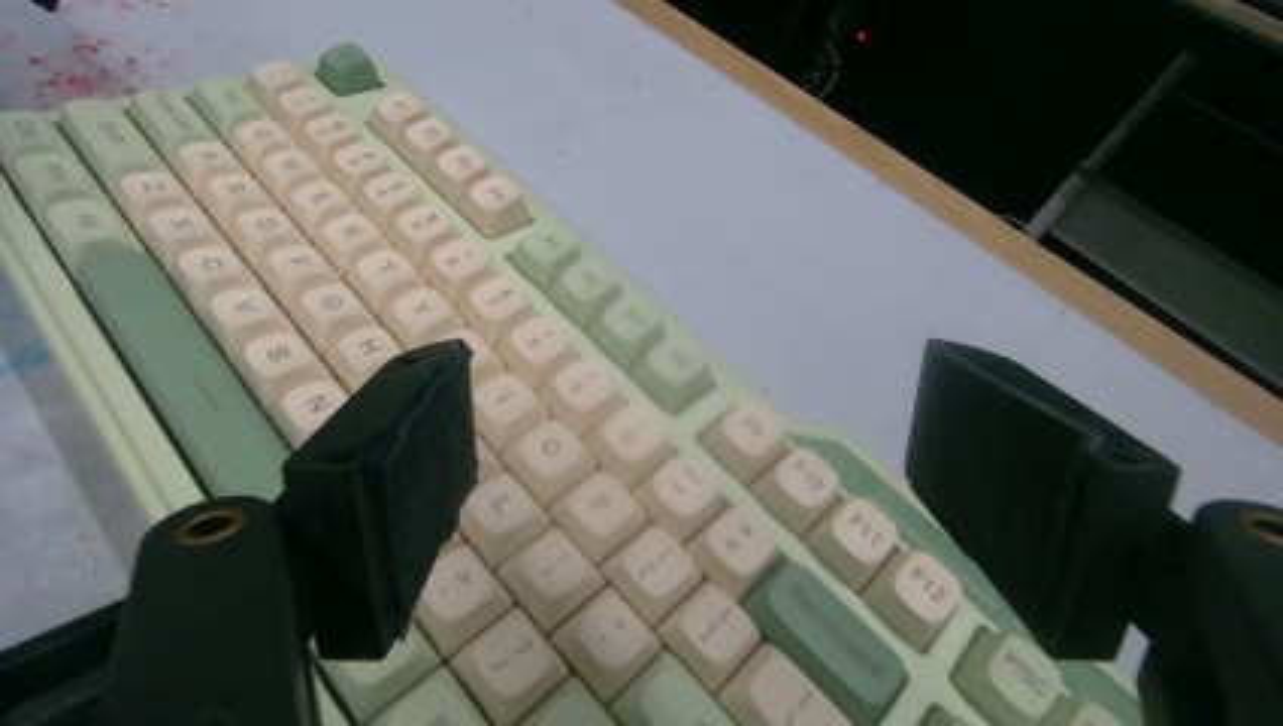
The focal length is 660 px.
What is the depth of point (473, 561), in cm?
14.2
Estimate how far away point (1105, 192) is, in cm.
135.6
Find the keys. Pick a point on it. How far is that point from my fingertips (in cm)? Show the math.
Where the fingertips would meet: at (692, 401), depth ≈ 11.2 cm
Keys: at (549, 455), depth ≈ 16.3 cm
Forward = object depth - fingertip depth = 16.3 - 11.2 = 5.1 cm
Right of the fingertips ≈ -3.1 cm
Down from the fingertips ≈ 1.6 cm
Straight-line distance = sqrt(forward^2 + right^2 + down^2) = sqrt(5.1^2 + (-3.1)^2 + 1.6^2) = 6.2 cm
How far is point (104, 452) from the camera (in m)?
0.165
